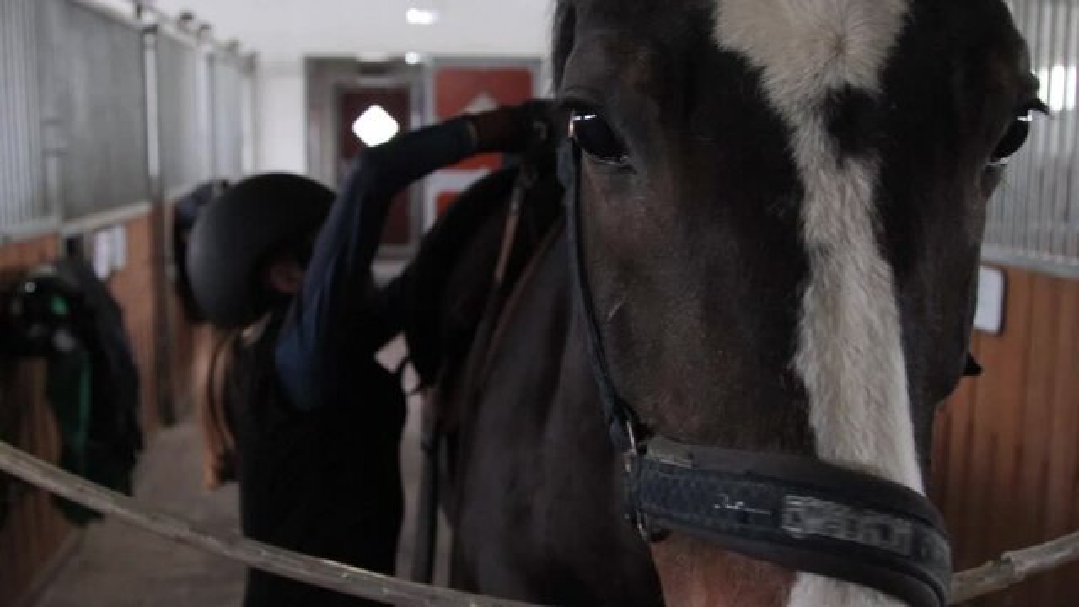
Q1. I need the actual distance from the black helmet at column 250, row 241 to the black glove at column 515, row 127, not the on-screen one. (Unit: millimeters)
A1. About 584 mm.

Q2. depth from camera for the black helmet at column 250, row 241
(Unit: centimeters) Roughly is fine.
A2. About 293 cm.

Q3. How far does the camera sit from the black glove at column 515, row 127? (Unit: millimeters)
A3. About 2624 mm.

